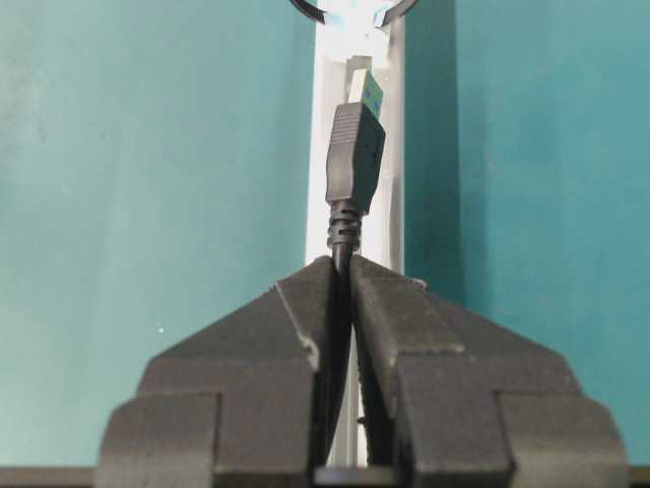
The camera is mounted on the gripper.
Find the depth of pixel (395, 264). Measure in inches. 8
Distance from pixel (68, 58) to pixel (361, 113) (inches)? 6
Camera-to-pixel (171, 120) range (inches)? 10
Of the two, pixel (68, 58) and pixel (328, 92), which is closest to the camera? pixel (328, 92)
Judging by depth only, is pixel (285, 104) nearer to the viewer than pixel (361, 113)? Nope.
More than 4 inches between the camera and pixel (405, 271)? Yep.
